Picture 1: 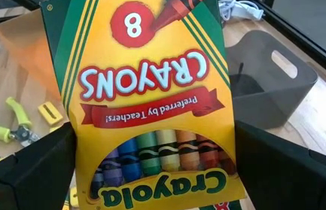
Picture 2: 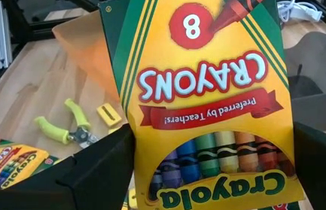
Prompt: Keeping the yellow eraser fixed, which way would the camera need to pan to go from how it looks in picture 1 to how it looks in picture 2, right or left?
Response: left

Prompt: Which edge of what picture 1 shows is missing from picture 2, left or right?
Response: right

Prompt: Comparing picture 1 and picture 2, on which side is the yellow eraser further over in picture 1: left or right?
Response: left

